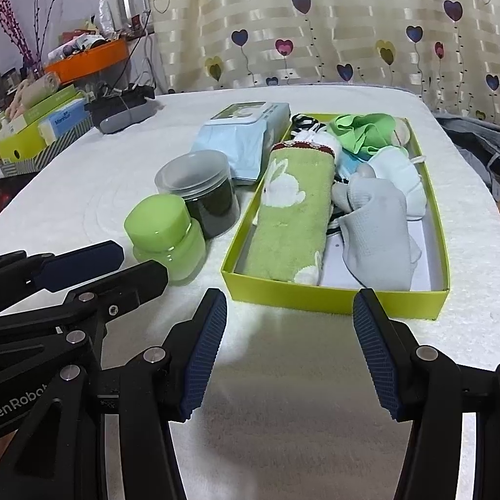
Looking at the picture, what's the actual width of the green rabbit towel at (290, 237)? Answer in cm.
about 5.3 cm
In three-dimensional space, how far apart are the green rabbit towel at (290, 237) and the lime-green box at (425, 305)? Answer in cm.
about 10.1 cm
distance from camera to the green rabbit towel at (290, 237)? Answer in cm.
about 20.0 cm
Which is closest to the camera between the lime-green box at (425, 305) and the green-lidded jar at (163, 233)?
the lime-green box
